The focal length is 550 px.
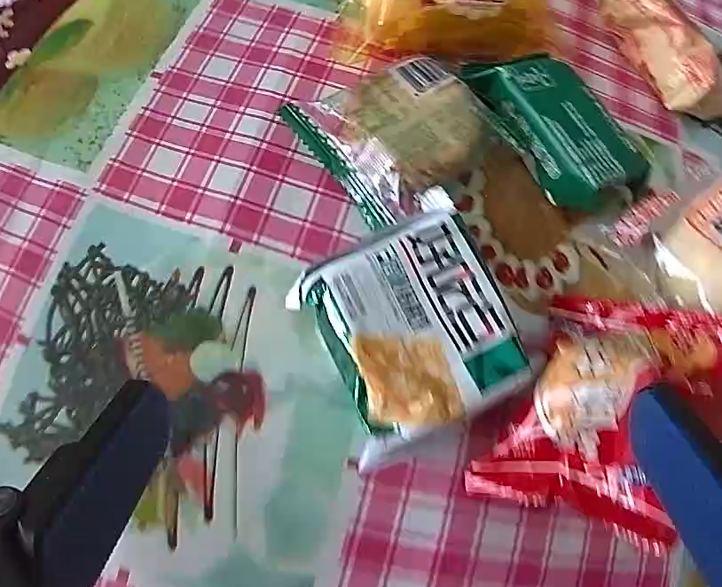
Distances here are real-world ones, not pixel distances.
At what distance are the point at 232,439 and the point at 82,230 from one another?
91mm

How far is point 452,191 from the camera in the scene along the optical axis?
8.12 inches

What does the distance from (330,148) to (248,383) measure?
3.46 inches

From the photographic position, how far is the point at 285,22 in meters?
0.228

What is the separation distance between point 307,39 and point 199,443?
0.574 feet

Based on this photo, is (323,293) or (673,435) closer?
(673,435)

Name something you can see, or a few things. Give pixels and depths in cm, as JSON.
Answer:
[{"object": "green-and-white cracker pack", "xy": [413, 323], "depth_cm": 15.8}]

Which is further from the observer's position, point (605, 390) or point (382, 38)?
point (382, 38)

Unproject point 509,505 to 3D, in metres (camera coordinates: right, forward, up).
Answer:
(0.047, 0.166, -0.071)

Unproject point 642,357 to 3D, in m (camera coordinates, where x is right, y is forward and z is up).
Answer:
(0.079, 0.139, -0.020)

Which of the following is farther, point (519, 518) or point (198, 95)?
point (198, 95)

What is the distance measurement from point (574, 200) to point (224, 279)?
13.4cm

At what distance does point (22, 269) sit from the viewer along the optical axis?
6.68 inches

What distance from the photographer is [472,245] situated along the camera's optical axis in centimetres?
16.8

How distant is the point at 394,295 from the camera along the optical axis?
0.160 m

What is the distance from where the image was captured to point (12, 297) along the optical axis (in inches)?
6.51

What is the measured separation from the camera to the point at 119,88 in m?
0.203

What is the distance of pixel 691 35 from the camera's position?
213 millimetres
